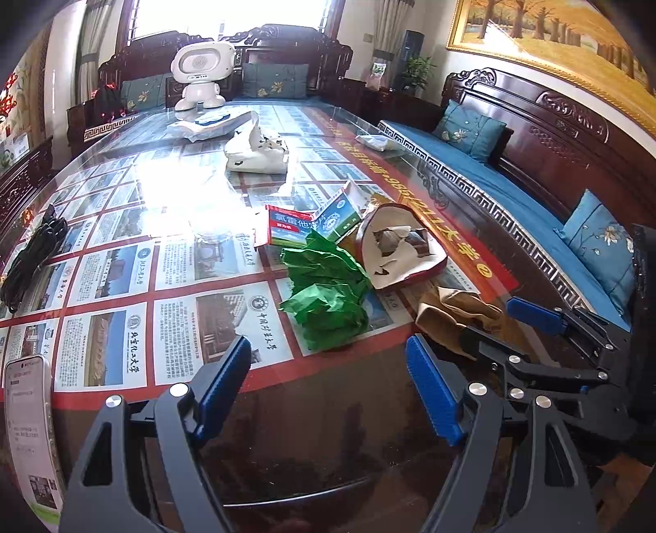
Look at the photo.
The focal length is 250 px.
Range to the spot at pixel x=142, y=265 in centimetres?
The spot at pixel x=142, y=265 lies at roughly 18.9 centimeters from the camera.
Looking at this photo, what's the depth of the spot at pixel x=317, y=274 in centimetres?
The distance from the camera to the spot at pixel x=317, y=274 is 18.7 centimeters.
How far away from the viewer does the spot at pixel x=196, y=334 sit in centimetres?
In this image, the depth of the spot at pixel x=196, y=334 is roughly 15.9 centimeters.
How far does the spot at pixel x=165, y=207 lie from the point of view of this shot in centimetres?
The distance from the camera to the spot at pixel x=165, y=207 is 25.6 centimeters.
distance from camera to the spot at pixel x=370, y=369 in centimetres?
From the viewpoint of this photo, the spot at pixel x=370, y=369 is 16.7 centimeters away.
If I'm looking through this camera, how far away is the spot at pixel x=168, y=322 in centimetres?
The depth of the spot at pixel x=168, y=322 is 15.9 centimeters.
